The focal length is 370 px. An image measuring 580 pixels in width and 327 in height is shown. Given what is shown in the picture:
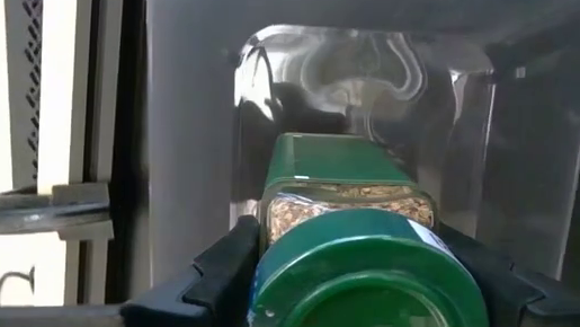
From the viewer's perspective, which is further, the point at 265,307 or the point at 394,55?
the point at 394,55

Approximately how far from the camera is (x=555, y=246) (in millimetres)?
183

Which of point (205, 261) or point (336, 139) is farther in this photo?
point (336, 139)

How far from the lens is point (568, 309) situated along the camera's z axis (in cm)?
5.3

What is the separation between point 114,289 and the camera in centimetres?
18.0

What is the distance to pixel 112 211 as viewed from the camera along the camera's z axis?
0.16 m

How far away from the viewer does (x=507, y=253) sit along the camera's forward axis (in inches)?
7.23

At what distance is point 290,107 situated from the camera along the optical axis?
17.6 cm

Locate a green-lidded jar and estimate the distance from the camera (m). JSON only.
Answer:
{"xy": [368, 292], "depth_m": 0.059}

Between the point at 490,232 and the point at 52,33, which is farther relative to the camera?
the point at 490,232

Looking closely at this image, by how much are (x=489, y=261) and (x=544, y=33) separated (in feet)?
0.49

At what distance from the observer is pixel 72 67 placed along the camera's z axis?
0.513ft

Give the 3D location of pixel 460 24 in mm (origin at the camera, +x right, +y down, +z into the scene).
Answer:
(81, -66, 170)

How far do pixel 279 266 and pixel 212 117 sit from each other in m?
0.13

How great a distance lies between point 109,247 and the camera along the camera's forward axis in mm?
170

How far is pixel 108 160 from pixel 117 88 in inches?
1.29

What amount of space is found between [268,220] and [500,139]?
0.15 metres

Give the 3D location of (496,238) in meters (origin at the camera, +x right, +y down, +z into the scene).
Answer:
(0.107, 0.039, 0.183)
